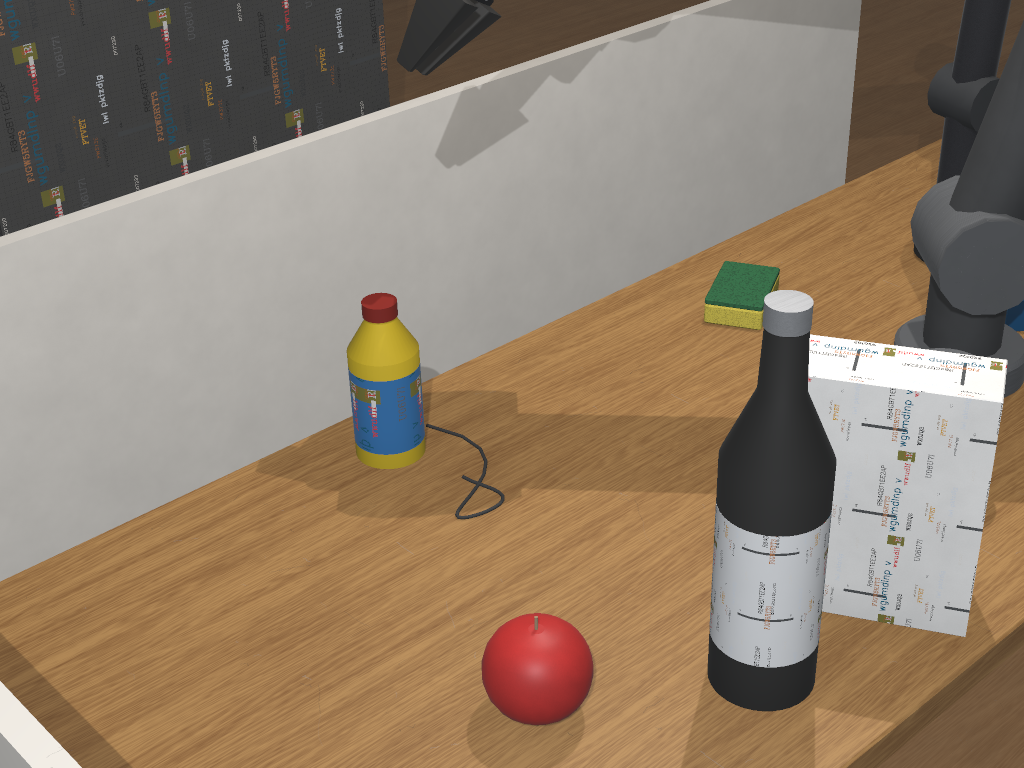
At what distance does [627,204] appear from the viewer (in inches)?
79.16

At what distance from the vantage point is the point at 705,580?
1192mm

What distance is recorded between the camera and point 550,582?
1195 mm

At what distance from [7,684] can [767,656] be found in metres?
0.54

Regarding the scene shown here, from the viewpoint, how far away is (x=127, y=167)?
2924 millimetres

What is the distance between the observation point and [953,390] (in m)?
1.04

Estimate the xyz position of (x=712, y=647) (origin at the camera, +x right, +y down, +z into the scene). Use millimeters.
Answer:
(140, 184, 1074)

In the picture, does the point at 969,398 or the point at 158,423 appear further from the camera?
the point at 158,423

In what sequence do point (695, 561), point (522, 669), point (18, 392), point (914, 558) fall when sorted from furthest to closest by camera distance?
1. point (18, 392)
2. point (695, 561)
3. point (914, 558)
4. point (522, 669)

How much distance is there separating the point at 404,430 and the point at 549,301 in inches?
27.02

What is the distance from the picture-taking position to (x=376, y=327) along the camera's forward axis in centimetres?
128.3

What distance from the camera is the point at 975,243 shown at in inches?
52.16

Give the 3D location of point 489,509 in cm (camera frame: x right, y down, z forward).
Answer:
(-1.9, 10.4, 127.5)

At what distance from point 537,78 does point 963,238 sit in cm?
65.1

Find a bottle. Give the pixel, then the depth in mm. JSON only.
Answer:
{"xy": [385, 387], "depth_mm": 1293}

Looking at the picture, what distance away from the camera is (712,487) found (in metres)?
1.30

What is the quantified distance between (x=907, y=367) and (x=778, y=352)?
16.0 cm

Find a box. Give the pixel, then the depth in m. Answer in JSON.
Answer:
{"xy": [906, 477], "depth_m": 1.074}

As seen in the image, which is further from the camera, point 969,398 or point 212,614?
point 212,614
